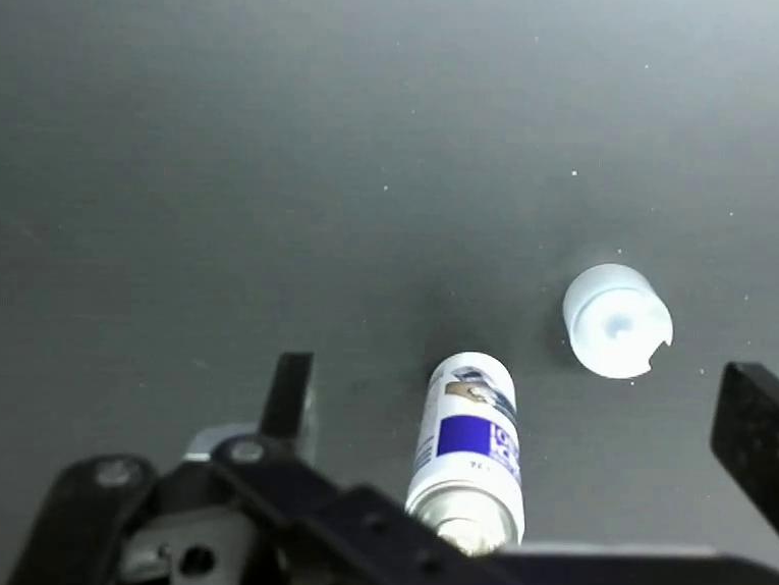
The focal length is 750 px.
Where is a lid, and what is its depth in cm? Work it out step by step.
Position in the image: (617, 323)
Opposite edges: (578, 276), (649, 369)
Size in the image = sqrt((649 - 578)^2 + (369 - 276)^2) = 117 px
True size: about 7.2 cm
Depth = focal length * true size / size in the image = 750 * 7.2 / 117 = 46.2 cm
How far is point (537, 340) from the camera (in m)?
0.514
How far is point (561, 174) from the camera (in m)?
0.476
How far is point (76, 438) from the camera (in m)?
0.593
